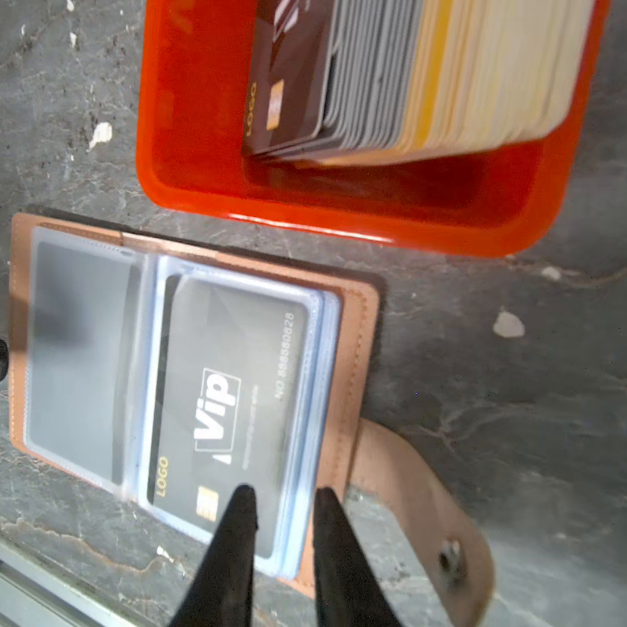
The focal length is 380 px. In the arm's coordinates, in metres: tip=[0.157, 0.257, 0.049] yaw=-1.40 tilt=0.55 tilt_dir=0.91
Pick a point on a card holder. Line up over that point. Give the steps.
Card holder: pixel (359, 323)
Where the gripper would land: (319, 445)
Offset right in the picture ≈ 0.012 m
Offset up in the picture ≈ 0.038 m
Picture right, in the arm's axes = (cos(yaw), sin(yaw)) = (cos(-1.40), sin(-1.40)) = (0.170, -0.985)
Picture up, in the arm's axes = (-sin(yaw), cos(yaw)) = (0.985, 0.170)
Move = offset right × picture right + offset up × picture up = 0.012 × (0.170, -0.985) + 0.038 × (0.985, 0.170) = (0.039, -0.005) m
New position = tip + move = (0.157, 0.257) + (0.039, -0.005) = (0.196, 0.252) m
Length of the move = √(0.039² + (-0.005)²) = 0.039 m
Lined up before moving (within 0.02 m)? 0.039 ≥ 0.02, so no
